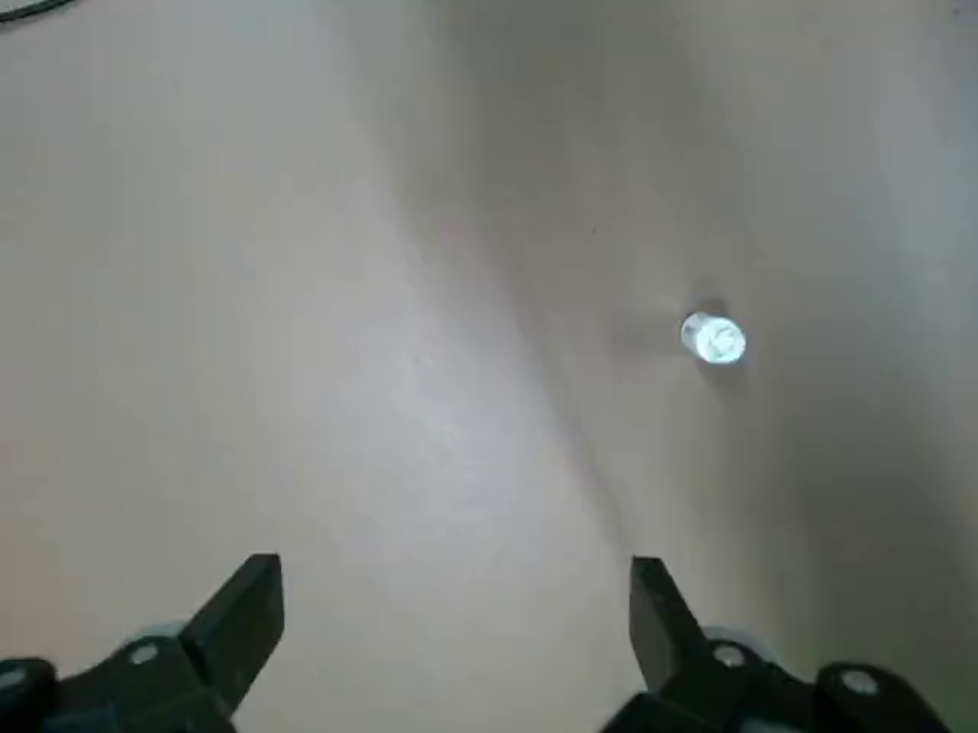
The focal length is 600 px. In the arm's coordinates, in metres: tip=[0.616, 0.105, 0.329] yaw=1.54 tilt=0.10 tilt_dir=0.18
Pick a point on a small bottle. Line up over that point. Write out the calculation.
Small bottle: pixel (711, 336)
Spot straight below the gripper: (479, 345)
Error right in the image ~ 0.171 m
Error up in the image ~ 0.013 m
Image right, in the arm's axes = (cos(yaw), sin(yaw)) = (cos(1.54), sin(1.54)) = (0.031, 1.000)
Image up, in the arm's axes = (-sin(yaw), cos(yaw)) = (-1.000, 0.031)
Move = error right * image right + error up * image up = 0.171 * (0.031, 1.000) + 0.013 * (-1.000, 0.031) = (-0.008, 0.171) m
Target = tip + move = (0.616, 0.105) + (-0.008, 0.171) = (0.608, 0.276) m
Length of the move = sqrt((-0.008)**2 + 0.171**2) = 0.171 m
Lined up before moving (within 0.02 m)? 0.171 >= 0.02, so no
